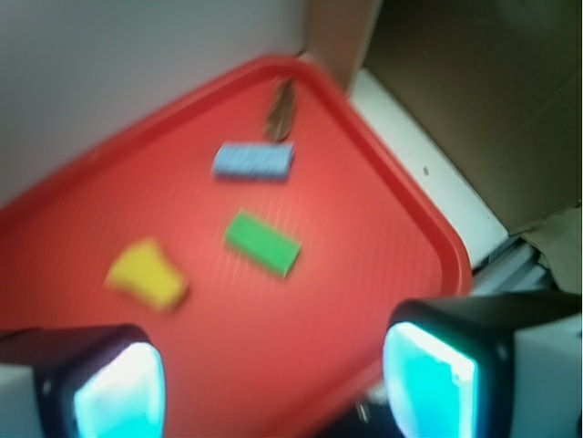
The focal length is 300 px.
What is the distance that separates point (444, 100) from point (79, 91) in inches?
12.71

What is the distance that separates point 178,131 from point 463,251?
0.954ft

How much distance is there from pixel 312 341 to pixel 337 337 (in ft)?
0.07

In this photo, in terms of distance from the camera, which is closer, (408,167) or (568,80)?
(568,80)

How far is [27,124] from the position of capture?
9.65 inches

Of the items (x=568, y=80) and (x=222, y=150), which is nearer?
(x=568, y=80)

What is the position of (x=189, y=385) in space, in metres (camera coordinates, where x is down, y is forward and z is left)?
(0.133, 0.242, 0.072)

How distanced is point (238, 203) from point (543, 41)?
254 mm

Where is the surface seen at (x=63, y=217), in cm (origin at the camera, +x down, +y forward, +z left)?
(-0.6, 28.8, 21.3)

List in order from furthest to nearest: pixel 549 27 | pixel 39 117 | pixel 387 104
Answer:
1. pixel 387 104
2. pixel 39 117
3. pixel 549 27

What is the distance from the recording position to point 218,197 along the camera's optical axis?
286 millimetres

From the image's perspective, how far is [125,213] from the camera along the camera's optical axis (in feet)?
0.94

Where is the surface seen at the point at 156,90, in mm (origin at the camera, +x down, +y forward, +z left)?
(-130, 289, 119)

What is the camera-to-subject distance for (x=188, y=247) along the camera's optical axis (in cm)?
27.4

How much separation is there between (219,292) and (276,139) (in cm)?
15.4

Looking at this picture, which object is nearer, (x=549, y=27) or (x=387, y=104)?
(x=549, y=27)

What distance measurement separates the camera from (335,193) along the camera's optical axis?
28.2 cm

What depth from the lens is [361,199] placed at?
0.28 metres

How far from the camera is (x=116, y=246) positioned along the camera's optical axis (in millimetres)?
278

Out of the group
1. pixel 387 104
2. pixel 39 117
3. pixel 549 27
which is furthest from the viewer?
pixel 387 104

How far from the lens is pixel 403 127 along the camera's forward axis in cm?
30.3

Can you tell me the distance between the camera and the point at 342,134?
0.30m

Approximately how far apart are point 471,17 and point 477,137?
0.314ft
